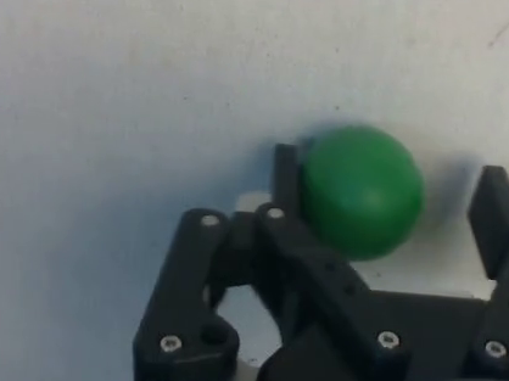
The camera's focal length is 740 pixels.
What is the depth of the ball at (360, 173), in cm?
22.9
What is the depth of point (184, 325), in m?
0.16
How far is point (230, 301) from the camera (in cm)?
30.0
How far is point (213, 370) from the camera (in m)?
0.15
